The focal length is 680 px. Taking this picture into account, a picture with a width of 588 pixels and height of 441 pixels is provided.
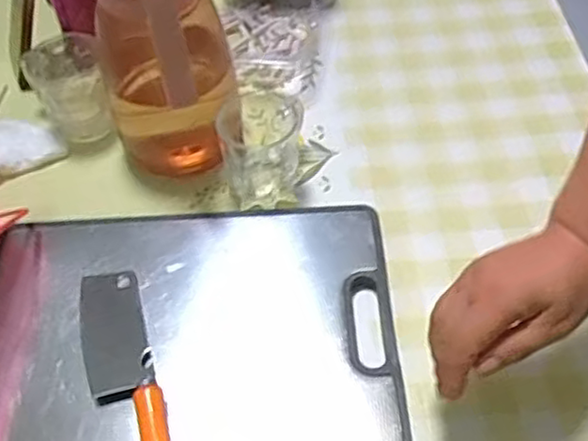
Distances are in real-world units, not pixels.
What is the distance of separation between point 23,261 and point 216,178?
7.73 inches

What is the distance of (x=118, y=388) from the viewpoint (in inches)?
20.78

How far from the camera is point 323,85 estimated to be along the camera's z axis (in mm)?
764

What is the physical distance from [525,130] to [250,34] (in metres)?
0.34

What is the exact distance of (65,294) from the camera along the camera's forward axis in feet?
1.95

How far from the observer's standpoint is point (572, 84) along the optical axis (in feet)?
2.46

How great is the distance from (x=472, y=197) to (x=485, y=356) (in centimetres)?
25.9

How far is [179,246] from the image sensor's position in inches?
24.41

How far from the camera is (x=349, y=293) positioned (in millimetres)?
598

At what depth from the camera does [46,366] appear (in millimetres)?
558

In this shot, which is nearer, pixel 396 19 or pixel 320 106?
pixel 320 106

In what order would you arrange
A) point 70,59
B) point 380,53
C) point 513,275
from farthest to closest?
point 380,53
point 70,59
point 513,275

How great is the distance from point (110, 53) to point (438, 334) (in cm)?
40.5

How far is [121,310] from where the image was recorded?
58.2 centimetres

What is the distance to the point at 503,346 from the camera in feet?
1.44

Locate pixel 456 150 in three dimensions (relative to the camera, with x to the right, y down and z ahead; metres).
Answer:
(0.170, -0.073, 0.708)

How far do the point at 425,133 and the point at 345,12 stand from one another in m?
0.22

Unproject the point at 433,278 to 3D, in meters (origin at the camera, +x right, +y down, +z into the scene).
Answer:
(0.123, 0.051, 0.602)

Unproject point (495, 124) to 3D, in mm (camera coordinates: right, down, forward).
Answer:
(217, -104, 732)

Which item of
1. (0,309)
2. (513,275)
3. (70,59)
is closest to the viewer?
(513,275)

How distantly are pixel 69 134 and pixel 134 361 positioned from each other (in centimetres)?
28.5

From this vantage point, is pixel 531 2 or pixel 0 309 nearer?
pixel 0 309

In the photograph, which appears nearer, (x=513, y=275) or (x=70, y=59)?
(x=513, y=275)
